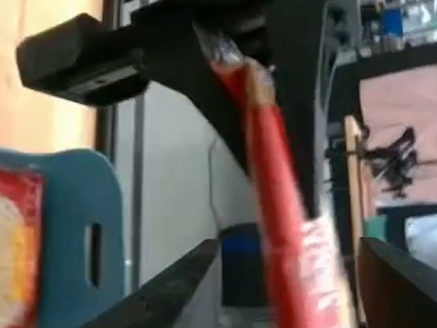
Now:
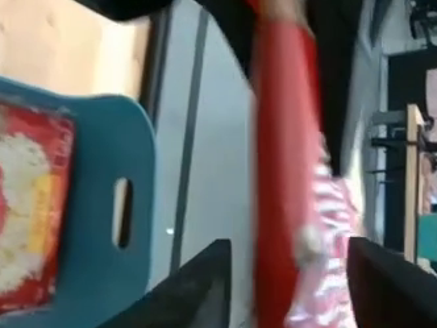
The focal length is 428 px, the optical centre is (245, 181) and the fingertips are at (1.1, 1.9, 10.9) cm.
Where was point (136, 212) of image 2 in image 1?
[106, 252]
